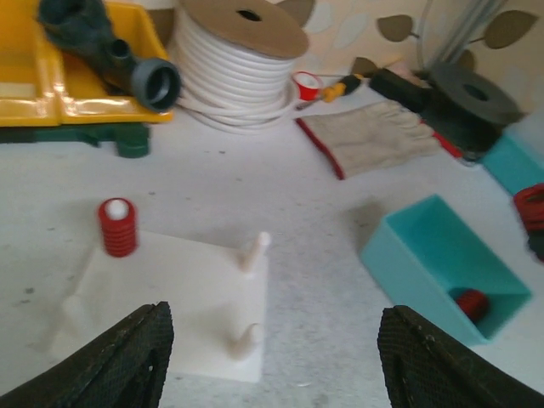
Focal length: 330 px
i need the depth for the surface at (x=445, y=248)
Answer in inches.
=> Around 15.5 in.
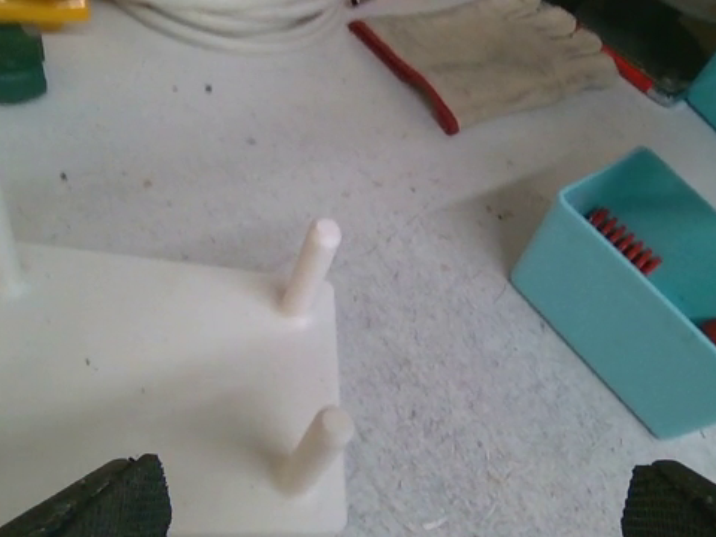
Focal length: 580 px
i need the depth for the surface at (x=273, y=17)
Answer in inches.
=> Around 15.7 in.
